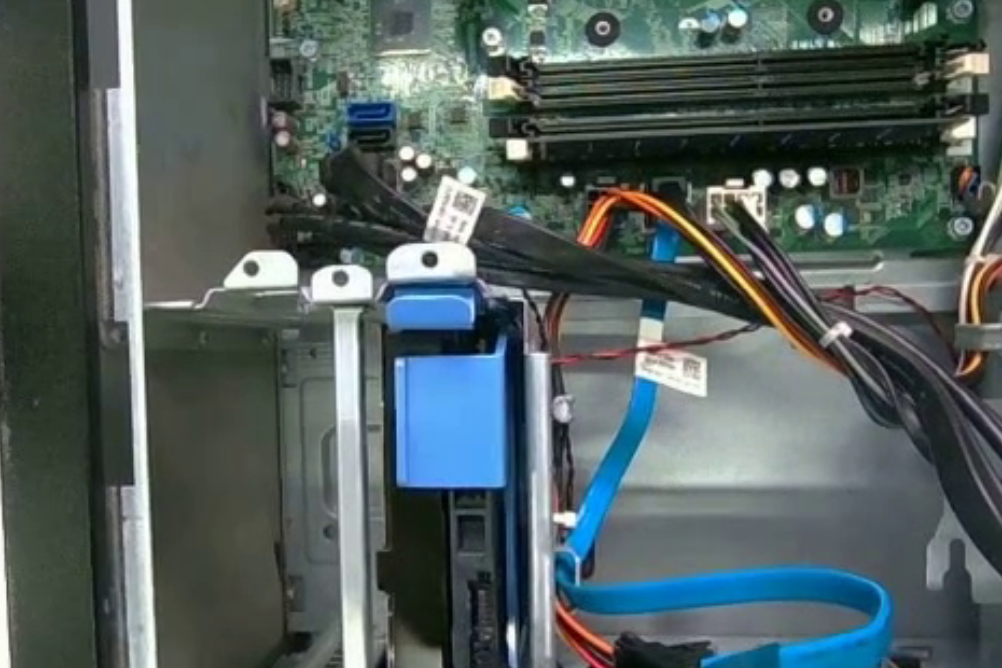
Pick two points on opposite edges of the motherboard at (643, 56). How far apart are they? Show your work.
Real size ~ 23.8 cm
Edge pixels: (270, 56), (985, 56)
Size in pixels = 985 - 270 = 715 px
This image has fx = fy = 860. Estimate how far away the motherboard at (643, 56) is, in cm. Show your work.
Depth = focal length * real size / size in pixels = 860 * 23.8 / 715 = 28.6 cm
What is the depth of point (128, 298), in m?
0.164
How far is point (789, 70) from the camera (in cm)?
28.5
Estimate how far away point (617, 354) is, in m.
0.312
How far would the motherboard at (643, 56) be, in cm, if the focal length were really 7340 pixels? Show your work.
Depth = focal length * real size / size in pixels = 7340 * 23.8 / 715 = 244.3 cm
